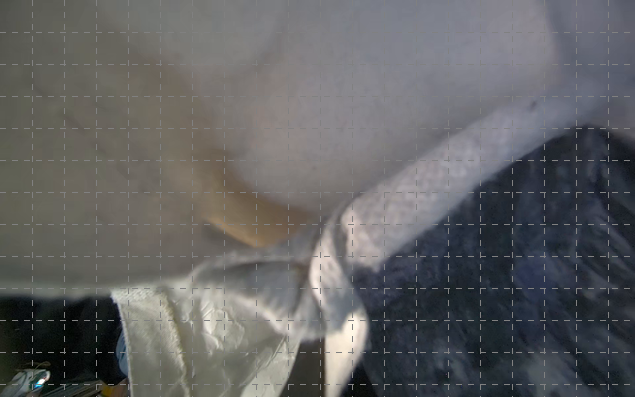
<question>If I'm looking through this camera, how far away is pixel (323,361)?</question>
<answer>Around 6.8 centimeters.</answer>
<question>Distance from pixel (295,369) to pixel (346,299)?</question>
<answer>Around 2.4 centimeters, point to point.</answer>
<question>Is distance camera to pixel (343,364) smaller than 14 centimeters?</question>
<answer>Yes</answer>
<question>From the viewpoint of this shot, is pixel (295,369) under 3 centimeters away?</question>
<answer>No</answer>
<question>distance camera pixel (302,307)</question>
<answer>7.7 centimeters or so.</answer>
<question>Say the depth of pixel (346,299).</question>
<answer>Pixel (346,299) sits about 7.4 centimeters away.</answer>
